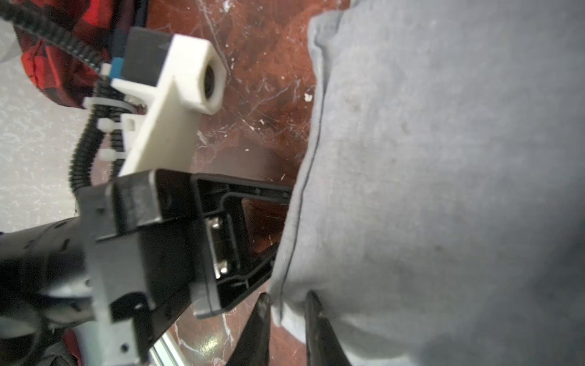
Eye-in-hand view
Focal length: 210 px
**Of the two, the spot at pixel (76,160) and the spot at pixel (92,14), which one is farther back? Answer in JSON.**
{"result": "spot at pixel (92,14)"}

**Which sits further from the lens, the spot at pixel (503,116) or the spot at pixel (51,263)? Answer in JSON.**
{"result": "spot at pixel (51,263)"}

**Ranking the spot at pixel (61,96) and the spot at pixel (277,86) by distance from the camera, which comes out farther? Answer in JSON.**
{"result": "spot at pixel (61,96)"}

